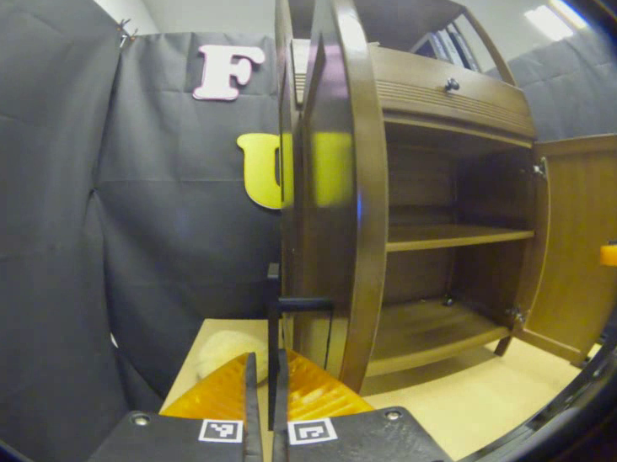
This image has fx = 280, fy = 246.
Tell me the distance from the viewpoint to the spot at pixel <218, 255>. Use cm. The spot at pixel <218, 255> sits about 82.2 cm away.
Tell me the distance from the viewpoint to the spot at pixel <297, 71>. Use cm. The spot at pixel <297, 71> sits about 35.9 cm away.
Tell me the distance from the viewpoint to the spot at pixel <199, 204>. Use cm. The spot at pixel <199, 204> sits about 78.7 cm away.
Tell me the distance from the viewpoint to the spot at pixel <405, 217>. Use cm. The spot at pixel <405, 217> sits about 72.5 cm away.
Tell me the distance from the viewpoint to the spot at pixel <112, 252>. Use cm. The spot at pixel <112, 252> sits about 70.4 cm away.
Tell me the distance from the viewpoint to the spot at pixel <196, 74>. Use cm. The spot at pixel <196, 74> sits about 73.3 cm away.
